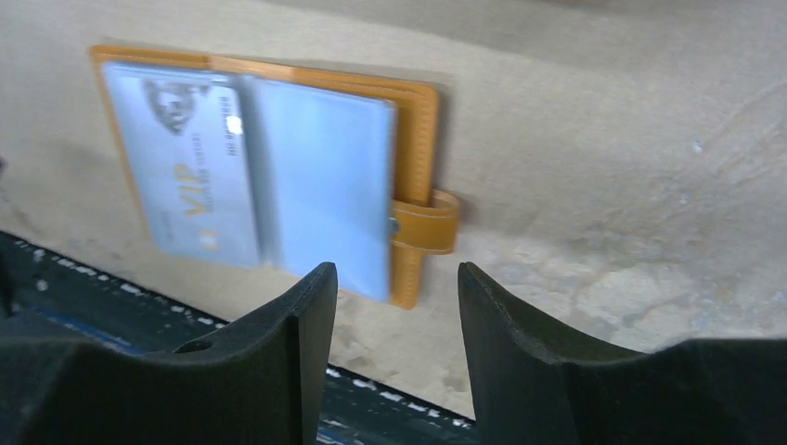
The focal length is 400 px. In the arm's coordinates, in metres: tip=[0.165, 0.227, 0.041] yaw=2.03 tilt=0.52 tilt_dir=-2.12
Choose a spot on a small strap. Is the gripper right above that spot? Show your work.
Small strap: at (427, 231)
Spot straight below the gripper: (411, 244)
Gap right in the image ≈ 0.006 m
Gap up in the image ≈ 0.006 m
Image right, in the arm's axes = (cos(yaw), sin(yaw)) = (cos(2.03), sin(2.03)) = (-0.443, 0.896)
Image up, in the arm's axes = (-sin(yaw), cos(yaw)) = (-0.896, -0.443)
Move = gap right × image right + gap up × image up = 0.006 × (-0.443, 0.896) + 0.006 × (-0.896, -0.443) = (-0.008, 0.003) m
Target = tip + move = (0.165, 0.227) + (-0.008, 0.003) = (0.157, 0.230) m
Distance to move = √((-0.008)² + 0.003²) = 0.009 m
Lined up (within 0.02 m)? 0.009 < 0.02, so yes
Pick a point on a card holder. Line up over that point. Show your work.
Card holder: at (421, 208)
Spot straight below the gripper: (411, 244)
Gap right in the image ≈ 0.003 m
Gap up in the image ≈ 0.015 m
Image right, in the arm's axes = (cos(yaw), sin(yaw)) = (cos(2.03), sin(2.03)) = (-0.443, 0.896)
Image up, in the arm's axes = (-sin(yaw), cos(yaw)) = (-0.896, -0.443)
Move = gap right × image right + gap up × image up = 0.003 × (-0.443, 0.896) + 0.015 × (-0.896, -0.443) = (-0.015, -0.004) m
Target = tip + move = (0.165, 0.227) + (-0.015, -0.004) = (0.150, 0.223) m
Distance to move = √((-0.015)² + (-0.004)²) = 0.016 m
Lined up before the move (within 0.02 m)? 0.016 < 0.02, so yes
